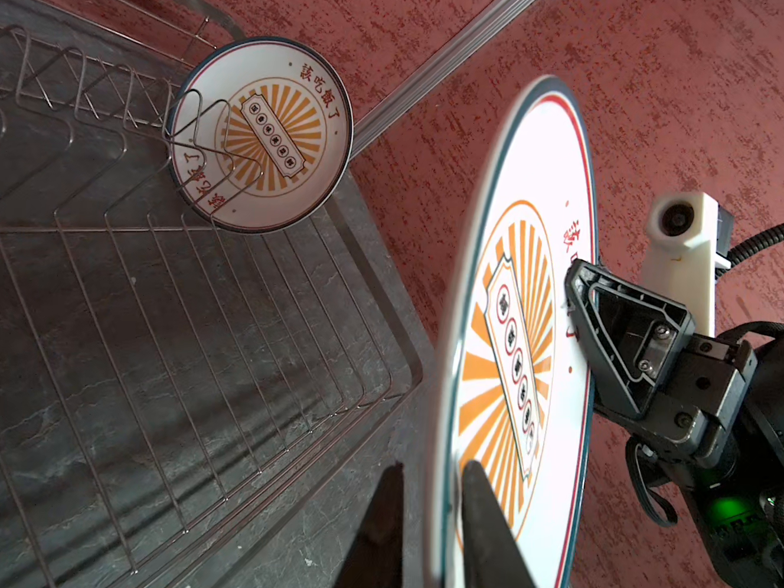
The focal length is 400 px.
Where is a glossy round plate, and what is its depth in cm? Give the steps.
Pixel: (258, 128)
Opposite edges: (252, 39), (269, 230)
Span in the image = √((269 - 252)² + (230 - 39)²) = 192 px
Actual span ≈ 17.6 cm
Distance from the camera = focal length · actual span / span in the image = 400 · 17.6 / 192 = 36.7 cm
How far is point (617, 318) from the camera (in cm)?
21.8
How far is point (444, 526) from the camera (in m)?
0.07
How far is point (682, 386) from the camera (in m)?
0.21
